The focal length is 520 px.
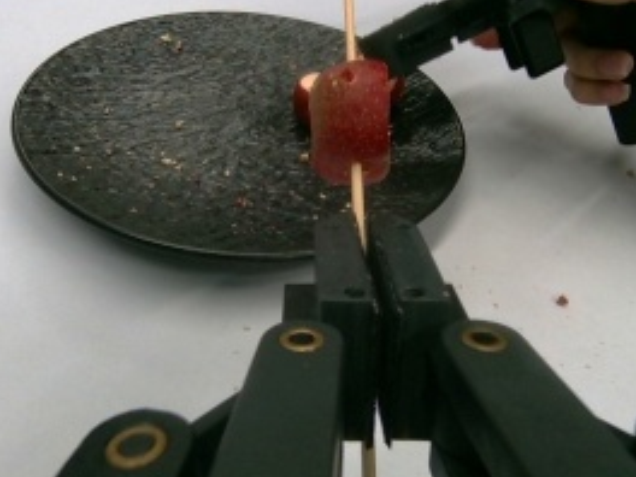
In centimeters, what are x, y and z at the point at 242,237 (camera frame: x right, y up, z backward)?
(-2.8, 0.1, -19.2)

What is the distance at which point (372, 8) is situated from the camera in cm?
42.0

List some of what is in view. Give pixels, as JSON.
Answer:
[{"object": "skewer", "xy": [357, 186]}]

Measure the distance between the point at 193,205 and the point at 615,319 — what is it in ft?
0.577

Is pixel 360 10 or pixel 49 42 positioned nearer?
pixel 49 42

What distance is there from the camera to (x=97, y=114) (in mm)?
240

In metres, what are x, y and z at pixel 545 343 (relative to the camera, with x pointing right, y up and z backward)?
(0.086, -0.040, -0.200)

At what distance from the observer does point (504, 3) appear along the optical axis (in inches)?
8.74

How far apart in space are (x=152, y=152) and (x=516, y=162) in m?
0.190

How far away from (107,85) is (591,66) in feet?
0.772

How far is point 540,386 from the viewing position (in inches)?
2.44

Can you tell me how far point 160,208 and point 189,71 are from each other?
4.59 inches

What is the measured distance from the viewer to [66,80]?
0.807 feet

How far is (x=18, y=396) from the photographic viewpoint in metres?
0.158

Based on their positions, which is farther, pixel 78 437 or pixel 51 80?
pixel 51 80

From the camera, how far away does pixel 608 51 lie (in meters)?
0.242

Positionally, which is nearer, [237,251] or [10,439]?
[10,439]

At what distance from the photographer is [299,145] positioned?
25.6cm
